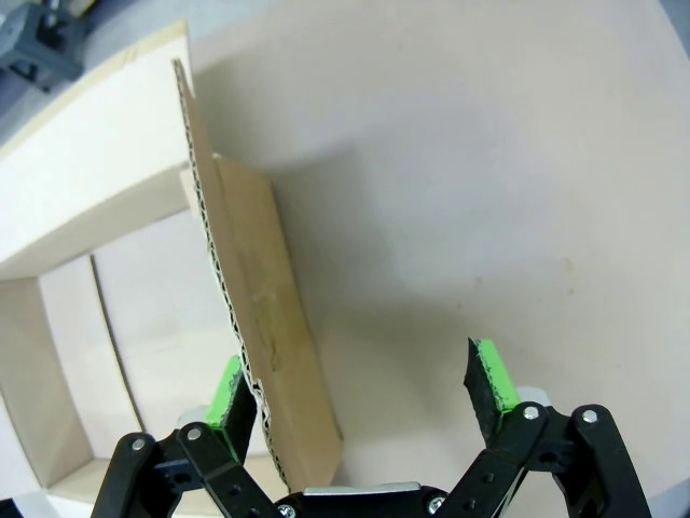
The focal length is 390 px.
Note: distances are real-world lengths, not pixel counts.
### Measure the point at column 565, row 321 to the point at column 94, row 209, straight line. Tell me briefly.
My estimate is 38.6 centimeters.

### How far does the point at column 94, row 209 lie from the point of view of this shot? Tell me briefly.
Looks like 25.1 centimeters.

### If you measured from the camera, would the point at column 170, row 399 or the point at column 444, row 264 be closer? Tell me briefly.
The point at column 444, row 264, it seems.

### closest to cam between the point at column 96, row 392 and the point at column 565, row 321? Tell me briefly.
The point at column 565, row 321 is in front.

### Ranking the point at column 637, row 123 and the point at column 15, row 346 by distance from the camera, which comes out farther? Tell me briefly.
My answer is the point at column 15, row 346.

